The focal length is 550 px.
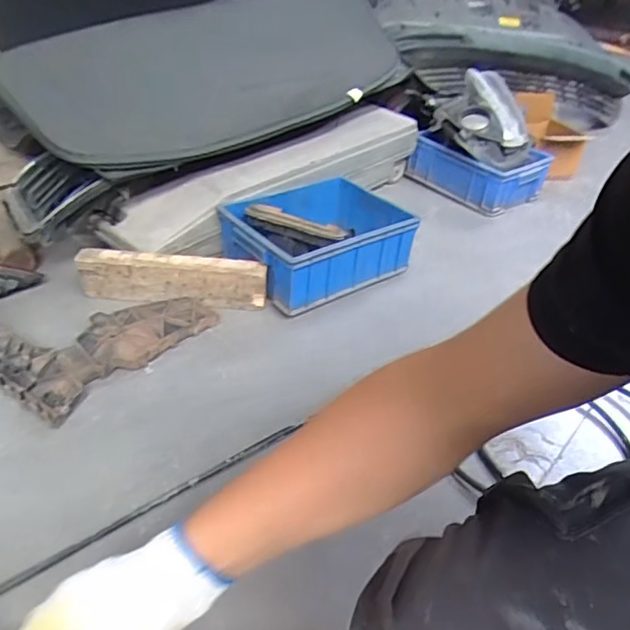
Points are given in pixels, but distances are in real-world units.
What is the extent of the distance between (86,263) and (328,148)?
675 mm

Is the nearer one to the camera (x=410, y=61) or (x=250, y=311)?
(x=250, y=311)

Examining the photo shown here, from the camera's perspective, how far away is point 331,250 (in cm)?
106.6

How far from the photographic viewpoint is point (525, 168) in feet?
5.047

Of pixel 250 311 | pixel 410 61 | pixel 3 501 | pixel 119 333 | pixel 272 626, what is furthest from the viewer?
pixel 410 61

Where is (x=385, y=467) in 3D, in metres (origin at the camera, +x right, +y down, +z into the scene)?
(0.051, 0.110, 0.401)

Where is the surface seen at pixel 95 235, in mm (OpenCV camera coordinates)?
(-514, -186, 1297)

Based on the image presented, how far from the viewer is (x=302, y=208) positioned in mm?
1258

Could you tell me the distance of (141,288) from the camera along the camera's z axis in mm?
1126

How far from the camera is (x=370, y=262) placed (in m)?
1.146

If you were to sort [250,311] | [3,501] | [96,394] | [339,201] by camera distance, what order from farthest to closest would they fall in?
1. [339,201]
2. [250,311]
3. [96,394]
4. [3,501]

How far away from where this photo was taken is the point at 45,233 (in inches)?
42.60

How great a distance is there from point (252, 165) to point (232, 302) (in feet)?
1.319

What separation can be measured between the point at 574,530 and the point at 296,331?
2.703ft

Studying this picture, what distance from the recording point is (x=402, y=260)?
48.38 inches

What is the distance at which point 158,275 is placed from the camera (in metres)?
1.091

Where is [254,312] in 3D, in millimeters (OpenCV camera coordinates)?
(-121, -5, 1113)

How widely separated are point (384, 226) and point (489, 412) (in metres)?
0.789

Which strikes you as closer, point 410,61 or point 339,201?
point 339,201

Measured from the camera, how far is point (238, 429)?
86.5 centimetres

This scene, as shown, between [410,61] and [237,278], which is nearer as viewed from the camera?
[237,278]

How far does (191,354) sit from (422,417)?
0.676m

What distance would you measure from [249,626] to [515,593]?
16.42 inches
